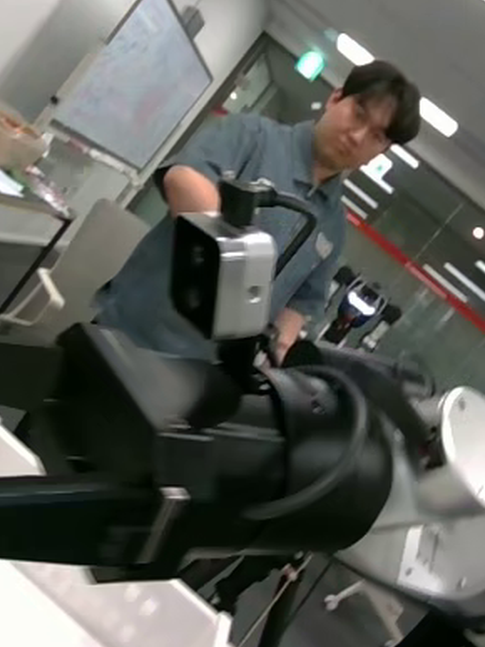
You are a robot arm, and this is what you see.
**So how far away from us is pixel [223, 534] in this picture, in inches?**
It's about 9.8 inches away.

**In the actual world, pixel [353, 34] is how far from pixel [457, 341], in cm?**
Estimated: 269.8 centimetres.

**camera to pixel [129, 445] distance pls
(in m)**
Looks like 0.228 metres.

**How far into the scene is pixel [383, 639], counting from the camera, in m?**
Close to 3.571 metres.

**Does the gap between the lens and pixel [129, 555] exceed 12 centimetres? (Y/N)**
Y

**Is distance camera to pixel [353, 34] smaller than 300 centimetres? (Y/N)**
N

